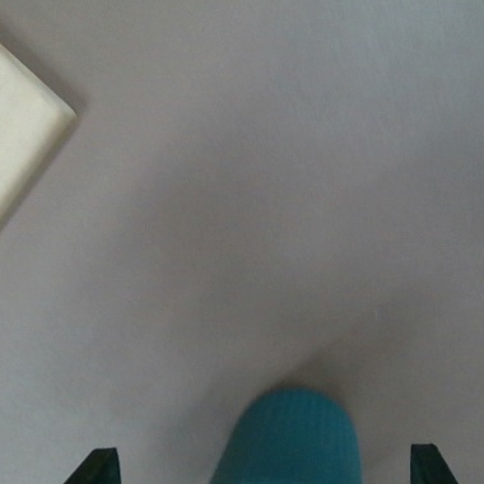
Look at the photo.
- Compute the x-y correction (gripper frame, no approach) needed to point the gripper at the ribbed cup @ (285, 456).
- 0.006 m right, then 0.029 m down
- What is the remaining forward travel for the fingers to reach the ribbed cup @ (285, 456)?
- About 0.056 m
